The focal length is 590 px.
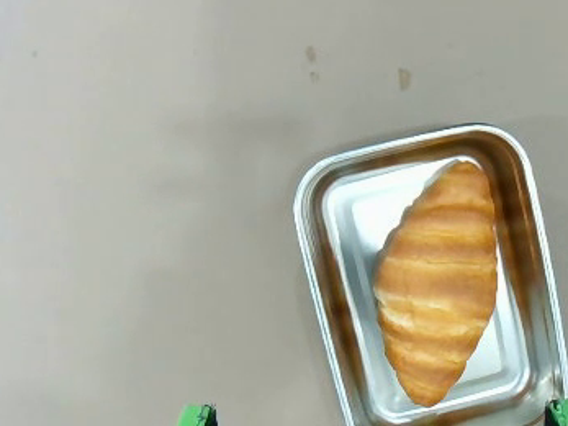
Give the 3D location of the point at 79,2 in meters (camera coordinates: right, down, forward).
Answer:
(-0.140, -0.141, 0.369)

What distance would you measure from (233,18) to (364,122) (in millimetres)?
104

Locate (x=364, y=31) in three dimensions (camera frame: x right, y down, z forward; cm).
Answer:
(4.6, -11.0, 34.7)

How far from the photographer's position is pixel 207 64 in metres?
0.361

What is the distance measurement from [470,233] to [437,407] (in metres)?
0.121

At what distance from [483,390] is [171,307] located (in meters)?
0.208

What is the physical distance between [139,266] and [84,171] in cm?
7.2

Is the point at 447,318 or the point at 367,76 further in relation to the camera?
the point at 367,76

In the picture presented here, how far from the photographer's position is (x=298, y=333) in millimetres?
365

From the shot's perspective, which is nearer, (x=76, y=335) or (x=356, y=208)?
(x=356, y=208)

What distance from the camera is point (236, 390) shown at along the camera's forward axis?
1.224ft

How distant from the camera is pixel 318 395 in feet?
1.202

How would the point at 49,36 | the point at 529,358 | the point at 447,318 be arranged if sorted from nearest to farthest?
the point at 447,318, the point at 529,358, the point at 49,36

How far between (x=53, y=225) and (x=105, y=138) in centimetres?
6.9

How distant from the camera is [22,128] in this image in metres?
0.380

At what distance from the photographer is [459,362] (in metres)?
0.320

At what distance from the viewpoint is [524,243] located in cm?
32.4

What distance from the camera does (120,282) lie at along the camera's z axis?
0.378 meters

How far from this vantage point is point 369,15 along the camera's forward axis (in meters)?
0.346

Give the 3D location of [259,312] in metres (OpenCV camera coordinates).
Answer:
(-0.016, 0.061, 0.367)

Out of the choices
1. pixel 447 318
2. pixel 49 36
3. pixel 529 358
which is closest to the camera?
pixel 447 318

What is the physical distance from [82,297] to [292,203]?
155 mm

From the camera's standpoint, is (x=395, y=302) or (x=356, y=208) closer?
(x=395, y=302)
